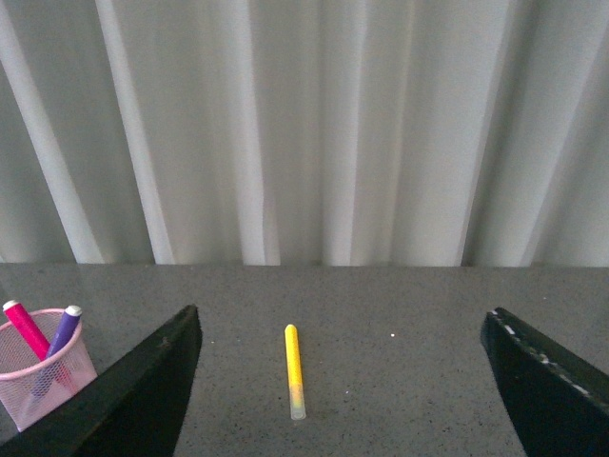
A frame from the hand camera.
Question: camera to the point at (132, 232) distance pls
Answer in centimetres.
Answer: approximately 68.0 centimetres

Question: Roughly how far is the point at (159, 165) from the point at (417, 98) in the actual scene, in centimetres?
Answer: approximately 38.5 centimetres

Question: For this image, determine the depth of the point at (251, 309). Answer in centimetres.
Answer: approximately 54.9 centimetres

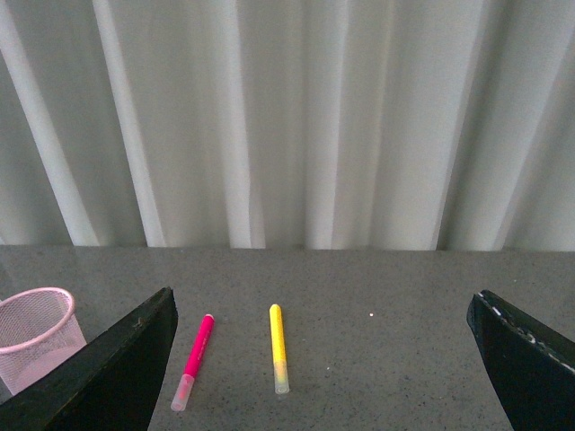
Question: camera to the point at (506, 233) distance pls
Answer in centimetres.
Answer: approximately 62.7 centimetres

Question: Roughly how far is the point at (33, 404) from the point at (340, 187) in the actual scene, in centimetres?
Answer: approximately 55.5 centimetres

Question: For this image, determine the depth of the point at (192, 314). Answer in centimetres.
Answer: approximately 50.3 centimetres

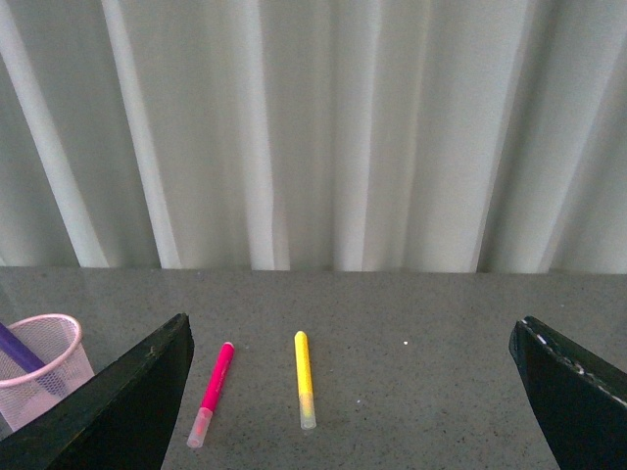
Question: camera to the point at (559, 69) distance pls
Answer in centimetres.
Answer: approximately 50.0 centimetres

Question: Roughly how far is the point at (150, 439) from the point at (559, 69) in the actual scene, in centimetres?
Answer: approximately 60.8 centimetres

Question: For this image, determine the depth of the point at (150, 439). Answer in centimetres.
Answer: approximately 8.1 centimetres

